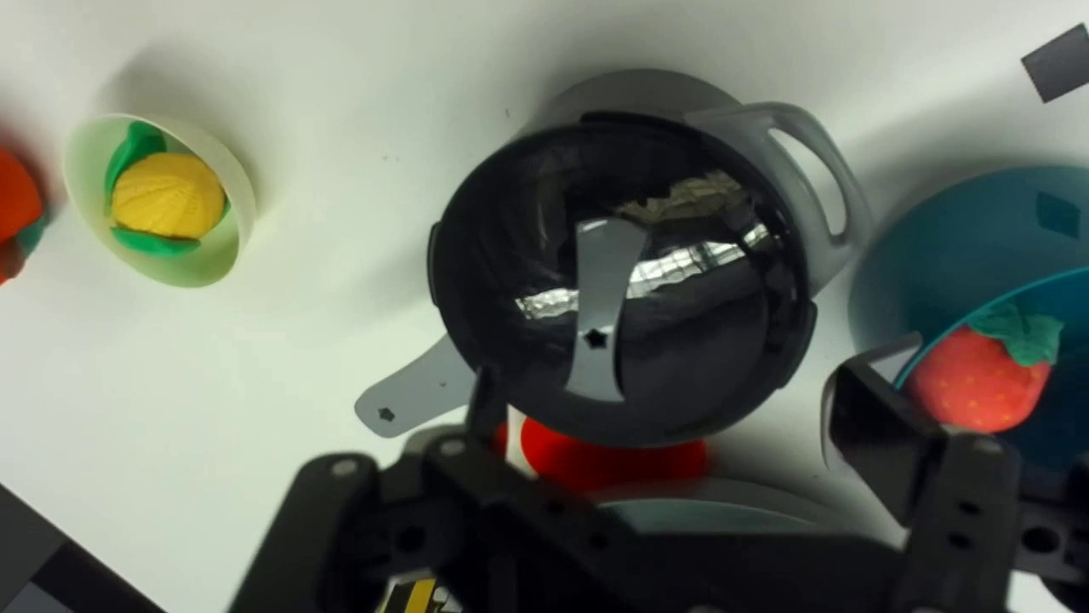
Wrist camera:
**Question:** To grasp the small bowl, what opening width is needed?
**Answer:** 0.082 m.

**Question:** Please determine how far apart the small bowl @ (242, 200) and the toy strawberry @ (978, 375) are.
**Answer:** 0.294 m.

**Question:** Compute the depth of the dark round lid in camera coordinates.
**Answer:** 0.179 m.

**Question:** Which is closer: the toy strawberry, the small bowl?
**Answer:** The toy strawberry.

